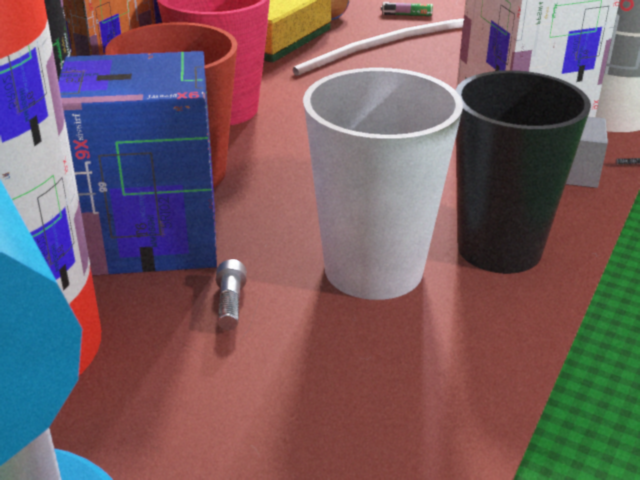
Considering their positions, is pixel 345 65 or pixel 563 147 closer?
pixel 563 147

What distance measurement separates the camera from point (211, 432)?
37.2 centimetres

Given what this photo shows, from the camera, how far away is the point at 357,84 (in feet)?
1.448

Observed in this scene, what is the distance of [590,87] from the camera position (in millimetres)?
571

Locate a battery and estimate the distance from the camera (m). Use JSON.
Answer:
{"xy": [407, 9], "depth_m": 0.767}

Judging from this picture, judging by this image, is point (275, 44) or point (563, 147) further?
point (275, 44)

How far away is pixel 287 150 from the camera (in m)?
0.573

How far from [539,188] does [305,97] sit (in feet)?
0.400

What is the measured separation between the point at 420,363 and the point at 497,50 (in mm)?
239

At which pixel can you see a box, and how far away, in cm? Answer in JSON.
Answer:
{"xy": [141, 160], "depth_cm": 42.5}

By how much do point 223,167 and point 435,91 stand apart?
158 mm

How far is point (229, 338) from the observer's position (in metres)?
0.421

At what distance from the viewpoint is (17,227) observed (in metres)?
0.215

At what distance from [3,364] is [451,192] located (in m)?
0.365

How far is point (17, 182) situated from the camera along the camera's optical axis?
0.332m

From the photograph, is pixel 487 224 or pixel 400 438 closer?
pixel 400 438

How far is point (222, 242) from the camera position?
48.7 centimetres

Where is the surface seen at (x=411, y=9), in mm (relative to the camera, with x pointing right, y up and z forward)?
(79, 200, 767)

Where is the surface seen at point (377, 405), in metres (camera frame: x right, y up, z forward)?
(0.025, -0.072, 0.386)
